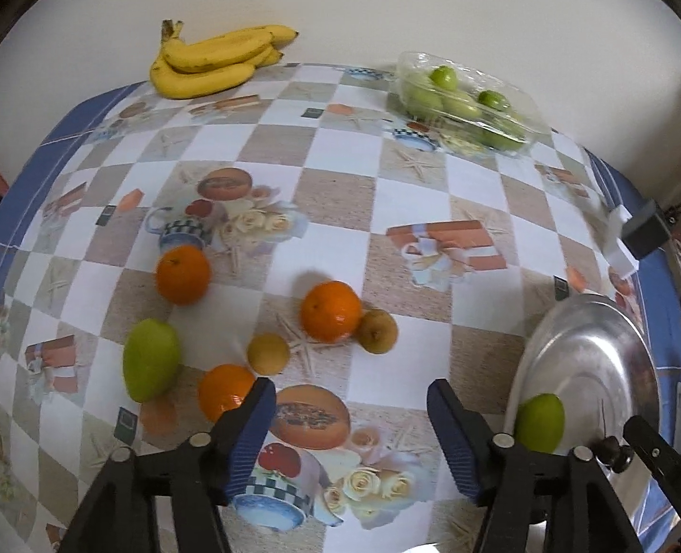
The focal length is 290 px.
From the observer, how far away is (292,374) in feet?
0.567

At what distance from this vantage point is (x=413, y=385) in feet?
0.569

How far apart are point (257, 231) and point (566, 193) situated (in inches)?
14.33

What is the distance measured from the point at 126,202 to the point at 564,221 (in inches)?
18.38

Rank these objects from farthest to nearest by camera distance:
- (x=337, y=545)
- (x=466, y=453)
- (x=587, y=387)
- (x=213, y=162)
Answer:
1. (x=213, y=162)
2. (x=587, y=387)
3. (x=337, y=545)
4. (x=466, y=453)

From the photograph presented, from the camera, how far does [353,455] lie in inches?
5.97

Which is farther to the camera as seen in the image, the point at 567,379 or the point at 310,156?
the point at 310,156

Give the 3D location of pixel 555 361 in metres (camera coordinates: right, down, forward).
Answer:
(0.174, 0.064, 0.181)

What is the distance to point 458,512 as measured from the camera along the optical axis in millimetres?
133

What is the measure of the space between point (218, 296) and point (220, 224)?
0.062 m

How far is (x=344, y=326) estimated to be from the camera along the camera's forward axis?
0.162m

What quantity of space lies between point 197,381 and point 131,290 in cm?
9.7

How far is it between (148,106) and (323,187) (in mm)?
344

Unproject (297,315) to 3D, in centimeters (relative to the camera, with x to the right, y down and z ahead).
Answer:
(-2.8, 2.5, 19.0)

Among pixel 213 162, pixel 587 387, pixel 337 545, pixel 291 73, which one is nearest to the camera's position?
pixel 337 545

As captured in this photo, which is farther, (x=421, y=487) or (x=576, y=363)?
(x=576, y=363)

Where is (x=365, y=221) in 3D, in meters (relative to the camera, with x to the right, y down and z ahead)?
(0.019, -0.044, 0.226)

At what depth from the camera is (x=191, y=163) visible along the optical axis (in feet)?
0.817

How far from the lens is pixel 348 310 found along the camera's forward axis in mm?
163

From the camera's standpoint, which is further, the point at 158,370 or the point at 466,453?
the point at 158,370

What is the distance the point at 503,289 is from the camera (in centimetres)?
20.8

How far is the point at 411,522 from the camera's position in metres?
0.131

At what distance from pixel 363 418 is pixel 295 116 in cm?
29.9
